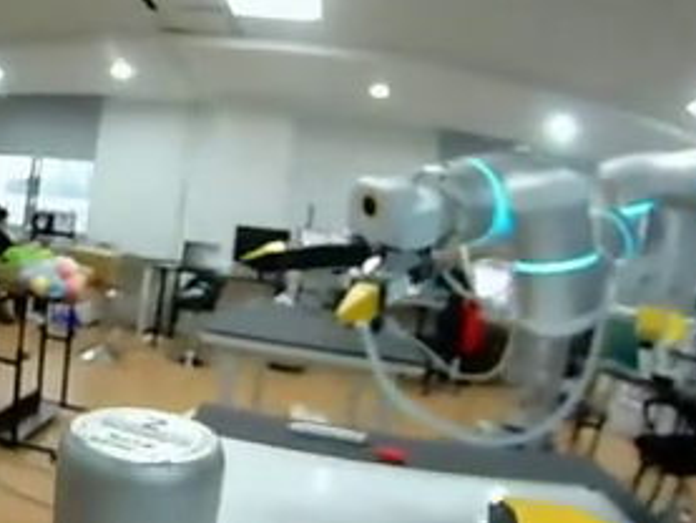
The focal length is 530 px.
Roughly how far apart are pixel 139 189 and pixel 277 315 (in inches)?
121.36

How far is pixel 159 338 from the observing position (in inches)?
180.42

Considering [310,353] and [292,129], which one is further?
[292,129]

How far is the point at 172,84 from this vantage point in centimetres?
453.1

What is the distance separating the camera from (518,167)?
60.9 centimetres

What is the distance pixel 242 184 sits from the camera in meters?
4.735

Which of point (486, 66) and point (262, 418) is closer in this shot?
point (262, 418)

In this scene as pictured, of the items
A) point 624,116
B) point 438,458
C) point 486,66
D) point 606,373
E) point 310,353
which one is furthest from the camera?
point 624,116

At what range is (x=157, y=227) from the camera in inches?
182.43

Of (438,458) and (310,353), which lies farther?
(310,353)

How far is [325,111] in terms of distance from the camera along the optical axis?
491.6 cm

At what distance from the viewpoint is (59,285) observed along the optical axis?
1842 millimetres

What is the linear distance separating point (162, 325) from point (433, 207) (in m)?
4.450

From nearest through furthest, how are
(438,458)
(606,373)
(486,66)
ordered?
(438,458), (606,373), (486,66)

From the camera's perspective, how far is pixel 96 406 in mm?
2672

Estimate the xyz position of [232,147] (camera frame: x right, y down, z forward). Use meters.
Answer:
(-1.031, -1.056, 4.737)

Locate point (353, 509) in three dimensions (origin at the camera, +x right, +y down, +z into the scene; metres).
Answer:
(0.018, 0.260, 0.528)

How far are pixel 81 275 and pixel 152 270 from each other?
8.772ft

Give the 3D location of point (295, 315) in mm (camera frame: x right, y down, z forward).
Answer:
(-225, 232, 2281)

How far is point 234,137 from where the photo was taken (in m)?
4.744

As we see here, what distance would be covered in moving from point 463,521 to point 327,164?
14.658 feet

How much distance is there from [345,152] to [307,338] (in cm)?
335.6

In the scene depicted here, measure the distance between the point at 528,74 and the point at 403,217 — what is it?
12.881 ft
